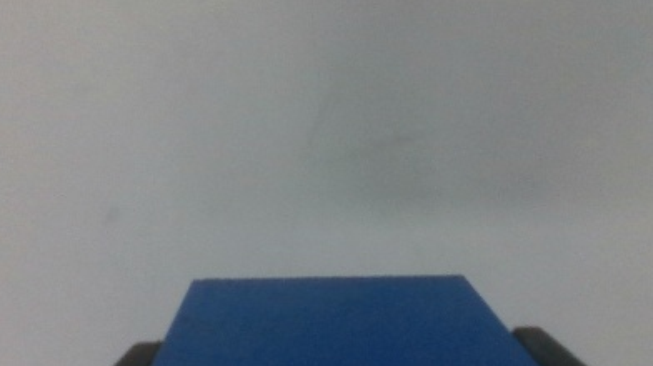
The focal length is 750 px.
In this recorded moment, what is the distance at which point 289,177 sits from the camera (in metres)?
0.194

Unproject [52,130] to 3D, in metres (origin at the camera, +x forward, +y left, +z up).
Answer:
(0.188, 0.068, 0.013)

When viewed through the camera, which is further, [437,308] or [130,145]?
[130,145]

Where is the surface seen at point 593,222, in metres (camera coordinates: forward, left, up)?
(0.203, -0.071, -0.011)

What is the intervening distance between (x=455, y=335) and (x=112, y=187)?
10.6 cm

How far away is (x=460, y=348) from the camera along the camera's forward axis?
0.372ft

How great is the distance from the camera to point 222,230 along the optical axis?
0.636 ft

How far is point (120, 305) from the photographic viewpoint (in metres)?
0.195

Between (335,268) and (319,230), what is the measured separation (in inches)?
0.44

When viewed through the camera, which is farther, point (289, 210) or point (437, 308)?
point (289, 210)

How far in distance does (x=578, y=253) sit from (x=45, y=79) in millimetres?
145

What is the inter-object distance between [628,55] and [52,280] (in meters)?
0.159

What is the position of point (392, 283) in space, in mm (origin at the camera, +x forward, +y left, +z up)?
(155, -14, -21)

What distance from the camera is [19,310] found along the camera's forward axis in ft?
0.634

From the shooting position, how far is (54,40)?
7.30 inches

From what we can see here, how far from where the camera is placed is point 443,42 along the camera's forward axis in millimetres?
193

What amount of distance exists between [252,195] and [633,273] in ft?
0.345

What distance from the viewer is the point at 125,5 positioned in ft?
0.609

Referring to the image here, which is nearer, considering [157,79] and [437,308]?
[437,308]

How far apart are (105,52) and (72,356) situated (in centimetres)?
7.9

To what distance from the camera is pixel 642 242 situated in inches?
8.04
